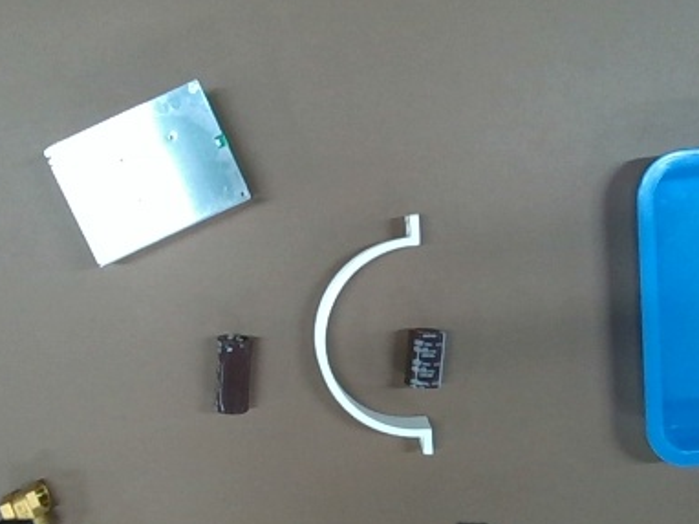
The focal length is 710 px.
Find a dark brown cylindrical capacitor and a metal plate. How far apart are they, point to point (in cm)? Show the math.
Dark brown cylindrical capacitor: pixel (233, 394), depth ≈ 58.0 cm
Metal plate: pixel (147, 174), depth ≈ 54.4 cm
Difference across the image ≈ 18.4 cm
Depth difference = 58.0 - 54.4 = 3.6 cm
Straight-line distance = sqrt(difference across the image^2 + depth difference^2) = sqrt(18.4^2 + 3.6^2) = 18.7 cm
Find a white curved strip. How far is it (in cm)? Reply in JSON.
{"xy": [407, 427], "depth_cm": 59.3}
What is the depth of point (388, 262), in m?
0.596
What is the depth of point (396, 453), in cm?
61.7
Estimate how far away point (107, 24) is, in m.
0.566
